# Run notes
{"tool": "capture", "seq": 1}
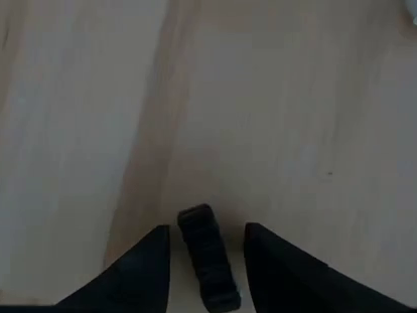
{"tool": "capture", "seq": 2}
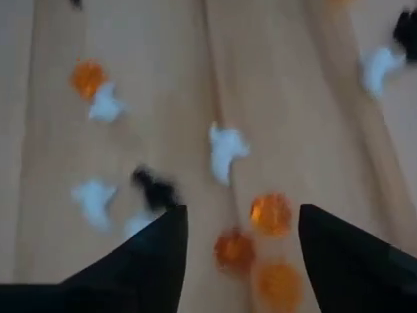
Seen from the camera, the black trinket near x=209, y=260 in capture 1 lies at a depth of 10.1 centimeters.
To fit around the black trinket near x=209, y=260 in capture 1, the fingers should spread 1.1 centimeters.
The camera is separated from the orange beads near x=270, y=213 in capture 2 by 17.2 centimeters.
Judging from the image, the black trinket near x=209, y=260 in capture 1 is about 3.5 centimeters long.
